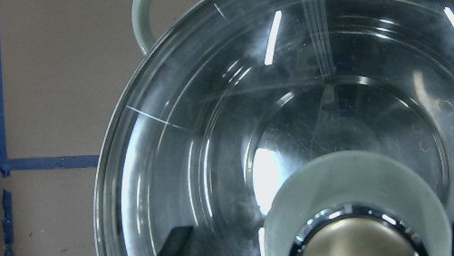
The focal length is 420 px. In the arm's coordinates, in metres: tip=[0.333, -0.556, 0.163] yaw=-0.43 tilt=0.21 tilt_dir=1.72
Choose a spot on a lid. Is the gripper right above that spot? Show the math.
Lid: pixel (236, 119)
Going straight down, the gripper lands at: (320, 232)
Offset right in the picture ≈ -0.057 m
Offset up in the picture ≈ 0.042 m
Picture right, in the arm's axes = (cos(yaw), sin(yaw)) = (cos(-0.43), sin(-0.43)) = (0.909, -0.417)
Picture up, in the arm's axes = (-sin(yaw), cos(yaw)) = (0.417, 0.909)
Move = offset right × picture right + offset up × picture up = -0.057 × (0.909, -0.417) + 0.042 × (0.417, 0.909) = (-0.034, 0.062) m
Goal = tip + move = (0.333, -0.556) + (-0.034, 0.062) = (0.299, -0.494) m
Length of the move = √((-0.034)² + 0.062²) = 0.071 m
Lined up (within 0.02 m)? 0.071 ≥ 0.02, so no
